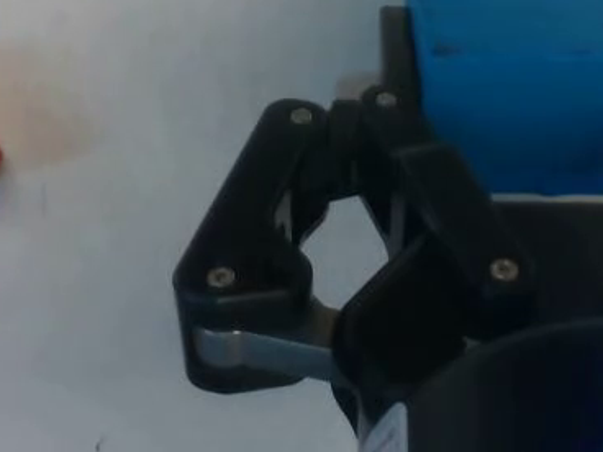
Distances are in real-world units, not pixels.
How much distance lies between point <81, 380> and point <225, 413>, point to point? approximately 7.3 centimeters
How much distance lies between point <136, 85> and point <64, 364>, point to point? approximately 17.0 centimeters
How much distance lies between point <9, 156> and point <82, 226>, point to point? approximately 4.4 centimeters
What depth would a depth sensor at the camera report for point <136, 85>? approximately 37.3 centimeters
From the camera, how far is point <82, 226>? approximately 42.4 centimeters
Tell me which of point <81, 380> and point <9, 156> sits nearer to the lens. point <9, 156>
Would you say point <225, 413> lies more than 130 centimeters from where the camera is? nope
